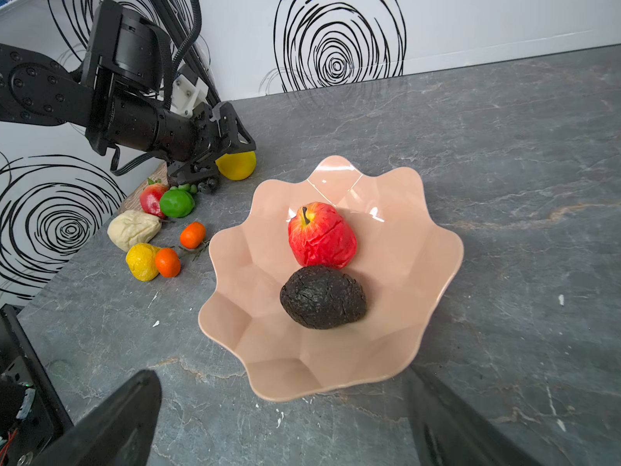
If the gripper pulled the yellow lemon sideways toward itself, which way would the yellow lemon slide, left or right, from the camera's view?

right

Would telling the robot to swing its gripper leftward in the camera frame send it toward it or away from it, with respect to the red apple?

away from it

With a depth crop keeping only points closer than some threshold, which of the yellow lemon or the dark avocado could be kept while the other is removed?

the dark avocado

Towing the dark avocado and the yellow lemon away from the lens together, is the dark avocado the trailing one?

yes

